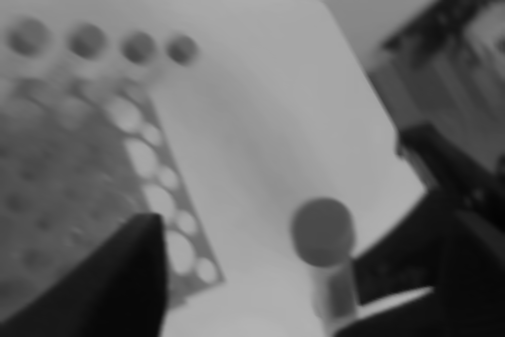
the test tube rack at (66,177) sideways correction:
Left 0.147 meters
